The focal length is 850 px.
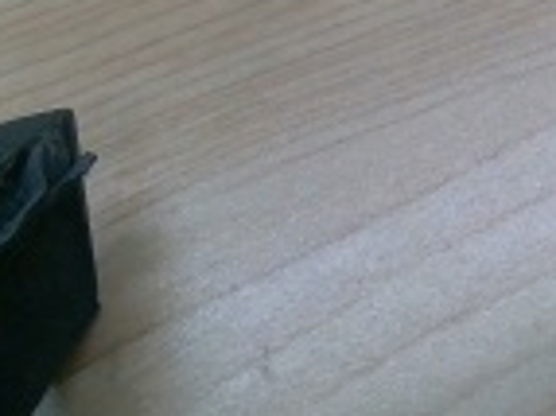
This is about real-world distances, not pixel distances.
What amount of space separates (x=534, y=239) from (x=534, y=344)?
0.040 feet

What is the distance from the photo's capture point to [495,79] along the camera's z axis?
0.105m

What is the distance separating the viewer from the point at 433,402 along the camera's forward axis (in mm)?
92

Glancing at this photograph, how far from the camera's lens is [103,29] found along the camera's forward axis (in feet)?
0.379

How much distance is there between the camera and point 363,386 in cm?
9.4

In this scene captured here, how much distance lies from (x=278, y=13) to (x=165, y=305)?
41 millimetres

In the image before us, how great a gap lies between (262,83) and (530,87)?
0.034 metres

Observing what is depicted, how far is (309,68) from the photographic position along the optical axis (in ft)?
0.358

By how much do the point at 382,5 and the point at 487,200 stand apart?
0.101ft

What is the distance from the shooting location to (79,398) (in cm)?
9.9

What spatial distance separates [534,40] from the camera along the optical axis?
0.348 ft

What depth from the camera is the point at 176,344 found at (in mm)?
99

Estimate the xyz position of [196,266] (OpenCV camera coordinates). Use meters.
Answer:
(-0.009, 0.007, 0.102)

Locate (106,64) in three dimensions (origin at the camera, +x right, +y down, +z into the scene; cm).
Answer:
(-2.2, -1.9, 11.3)

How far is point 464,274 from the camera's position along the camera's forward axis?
9.7 centimetres

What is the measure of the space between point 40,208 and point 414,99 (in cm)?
4.8

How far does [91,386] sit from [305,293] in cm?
2.5

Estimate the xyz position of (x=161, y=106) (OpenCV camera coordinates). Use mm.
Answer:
(-14, -13, 110)
